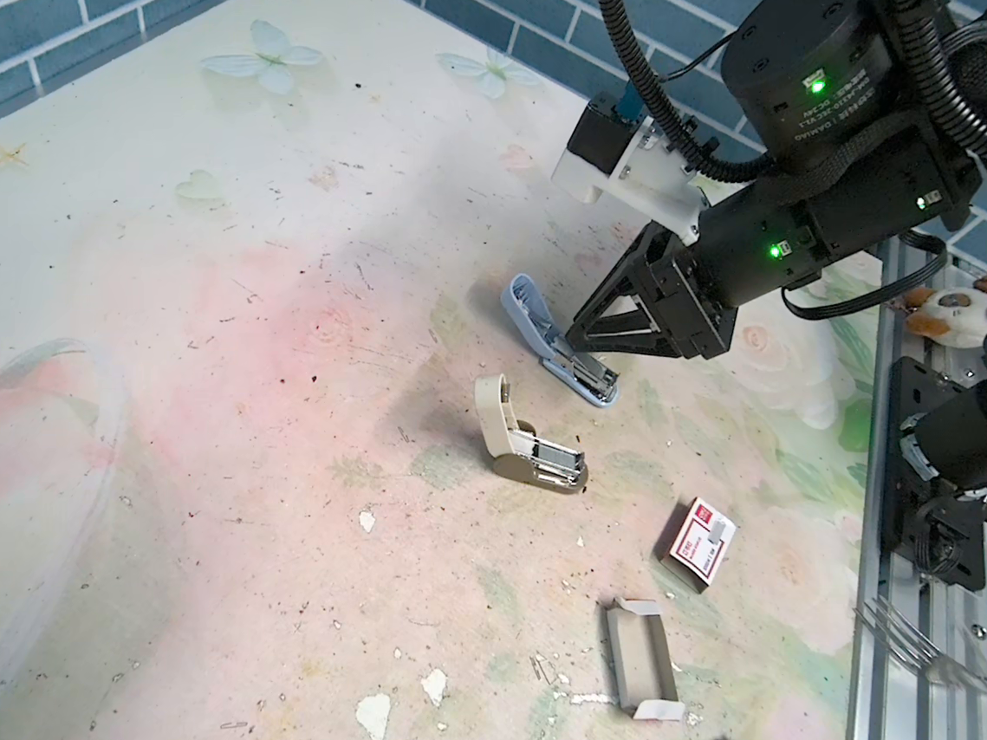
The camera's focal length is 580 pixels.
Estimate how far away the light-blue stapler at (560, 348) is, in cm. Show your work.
Physical size: about 11.3 cm
Edge pixels: (506, 287), (611, 405)
Apparent size = sqrt((611 - 506)^2 + (405 - 287)^2) = 158 px
Depth = focal length * physical size / apparent size = 580 * 11.3 / 158 = 41.5 cm
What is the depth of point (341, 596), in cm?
32.5
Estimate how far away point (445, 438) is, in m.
0.389
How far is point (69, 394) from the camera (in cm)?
35.2
